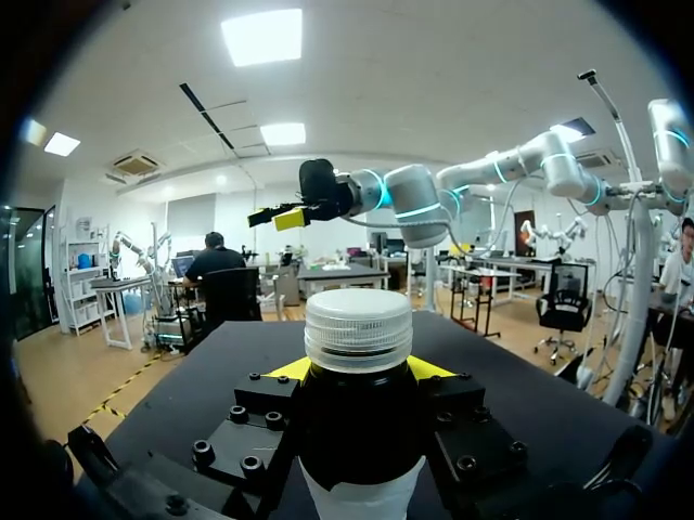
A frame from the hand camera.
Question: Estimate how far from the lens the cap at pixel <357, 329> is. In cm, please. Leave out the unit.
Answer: 7

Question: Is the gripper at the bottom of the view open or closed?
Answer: The gripper is closed around an object held between its jaws.

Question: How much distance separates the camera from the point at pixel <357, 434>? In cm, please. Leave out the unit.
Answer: 7

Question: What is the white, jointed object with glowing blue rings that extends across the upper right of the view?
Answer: It is a robot arm.

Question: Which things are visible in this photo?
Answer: The photo shows a capped bottle in a gripper, a dark table, white robot arms, office chairs, desks, shelves, ceiling lights and people in the background.

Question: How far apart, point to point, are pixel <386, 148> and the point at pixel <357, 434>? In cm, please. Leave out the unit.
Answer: 315

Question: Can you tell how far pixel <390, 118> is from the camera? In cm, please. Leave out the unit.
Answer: 201

